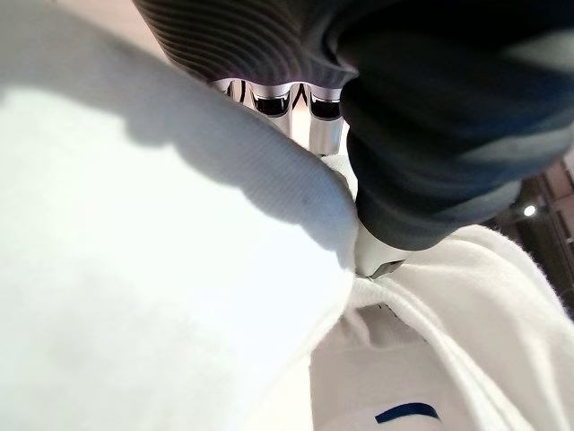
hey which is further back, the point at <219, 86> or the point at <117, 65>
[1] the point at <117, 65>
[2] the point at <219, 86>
2
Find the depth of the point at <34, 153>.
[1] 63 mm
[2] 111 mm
1
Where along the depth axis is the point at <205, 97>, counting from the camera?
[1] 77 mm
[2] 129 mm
1
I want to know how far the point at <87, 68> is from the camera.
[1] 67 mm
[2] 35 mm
1
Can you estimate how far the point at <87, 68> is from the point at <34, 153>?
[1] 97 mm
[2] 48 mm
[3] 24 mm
3
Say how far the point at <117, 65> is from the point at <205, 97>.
22 mm
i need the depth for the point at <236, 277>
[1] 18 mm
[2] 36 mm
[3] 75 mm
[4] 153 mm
3
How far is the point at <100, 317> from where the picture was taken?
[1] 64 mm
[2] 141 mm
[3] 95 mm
1
